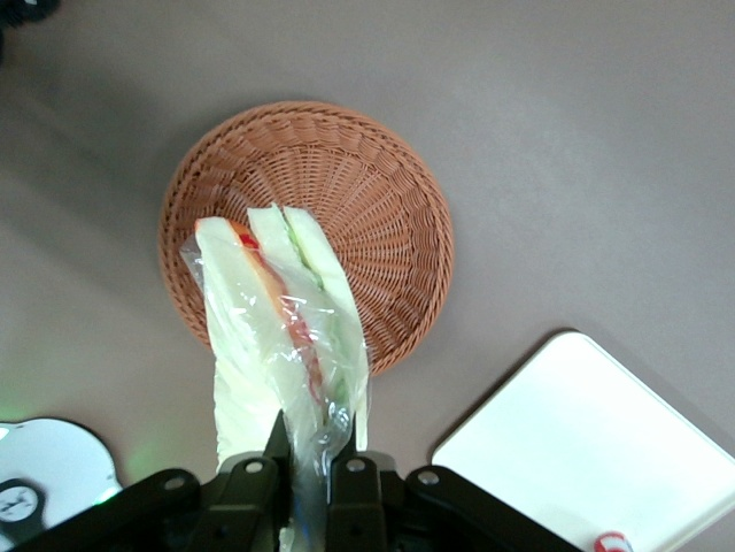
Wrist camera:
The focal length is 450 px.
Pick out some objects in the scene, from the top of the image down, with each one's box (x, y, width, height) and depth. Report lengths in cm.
1. brown wicker basket: [158, 102, 296, 273], 47.0 cm
2. white rectangular tray: [433, 332, 302, 220], 58.1 cm

